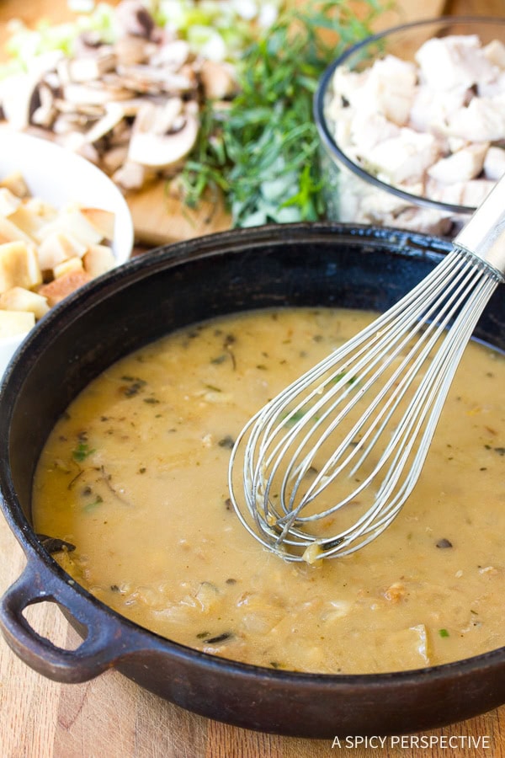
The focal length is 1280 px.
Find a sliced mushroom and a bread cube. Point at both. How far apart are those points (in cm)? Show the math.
Sliced mushroom: pixel (95, 93), depth ~ 80.7 cm
Bread cube: pixel (63, 286), depth ~ 68.4 cm
Difference in the image plane ~ 13.1 cm
Depth difference = 80.7 - 68.4 = 12.3 cm
Distance = sqrt(difference in the image plane**2 + depth difference**2) = sqrt(13.1**2 + 12.3**2) = 18.0 cm
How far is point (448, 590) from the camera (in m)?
0.581
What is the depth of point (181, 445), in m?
0.634
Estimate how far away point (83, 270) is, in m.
0.692
